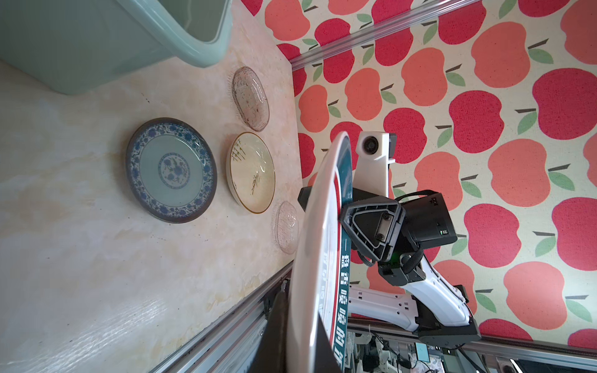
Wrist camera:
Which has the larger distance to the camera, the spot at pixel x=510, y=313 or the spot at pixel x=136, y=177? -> The spot at pixel x=510, y=313 is further.
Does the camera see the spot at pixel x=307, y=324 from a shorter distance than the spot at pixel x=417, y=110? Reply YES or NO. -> YES.
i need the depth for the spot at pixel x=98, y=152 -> 25 centimeters or so.
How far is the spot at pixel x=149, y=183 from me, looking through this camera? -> That's 29 centimeters.
